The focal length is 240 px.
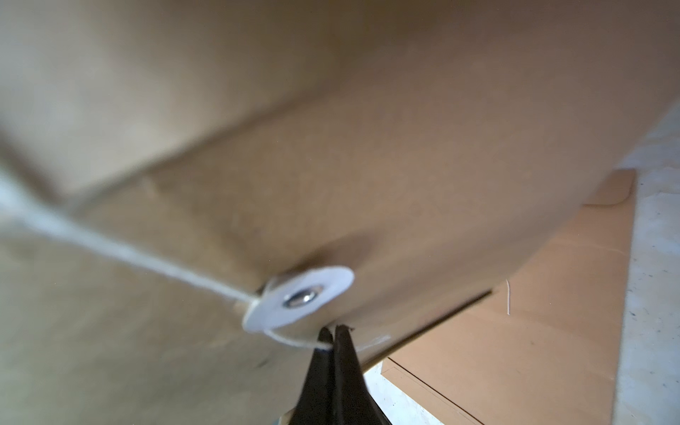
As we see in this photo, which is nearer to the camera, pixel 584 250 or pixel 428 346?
pixel 584 250

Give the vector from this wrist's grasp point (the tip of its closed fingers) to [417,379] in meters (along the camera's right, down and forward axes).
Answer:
(0.125, 0.189, 0.254)

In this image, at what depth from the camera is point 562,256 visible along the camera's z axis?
0.924 feet

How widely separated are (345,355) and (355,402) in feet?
0.051

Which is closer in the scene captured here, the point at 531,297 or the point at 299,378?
the point at 299,378

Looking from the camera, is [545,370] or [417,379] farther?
[417,379]

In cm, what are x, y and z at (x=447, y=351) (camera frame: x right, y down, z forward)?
(16.2, 19.2, 33.3)

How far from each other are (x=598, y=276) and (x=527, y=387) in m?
0.137

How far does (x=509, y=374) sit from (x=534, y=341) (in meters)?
0.047

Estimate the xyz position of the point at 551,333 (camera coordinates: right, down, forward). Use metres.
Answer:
(0.247, 0.135, 0.267)

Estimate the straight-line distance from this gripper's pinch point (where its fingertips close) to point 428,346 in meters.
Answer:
0.329

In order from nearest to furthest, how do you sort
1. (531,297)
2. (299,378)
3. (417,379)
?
(299,378) < (531,297) < (417,379)

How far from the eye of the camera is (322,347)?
79 millimetres

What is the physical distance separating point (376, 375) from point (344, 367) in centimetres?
40.1

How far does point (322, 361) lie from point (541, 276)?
0.338 meters

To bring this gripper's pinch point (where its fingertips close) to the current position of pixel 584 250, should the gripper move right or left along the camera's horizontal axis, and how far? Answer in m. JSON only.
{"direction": "right", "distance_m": 0.287}

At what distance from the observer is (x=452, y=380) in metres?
0.317

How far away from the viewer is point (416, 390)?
346mm

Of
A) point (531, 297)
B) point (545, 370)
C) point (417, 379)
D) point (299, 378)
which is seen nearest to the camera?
point (299, 378)

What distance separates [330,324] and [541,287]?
31.7cm

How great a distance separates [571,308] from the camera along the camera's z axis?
0.860 feet

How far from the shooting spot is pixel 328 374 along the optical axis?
0.229 ft

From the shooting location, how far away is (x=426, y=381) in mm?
337

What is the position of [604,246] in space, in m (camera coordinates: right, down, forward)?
(0.300, 0.043, 0.261)

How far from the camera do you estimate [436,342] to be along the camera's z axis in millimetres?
348

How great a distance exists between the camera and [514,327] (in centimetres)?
29.1
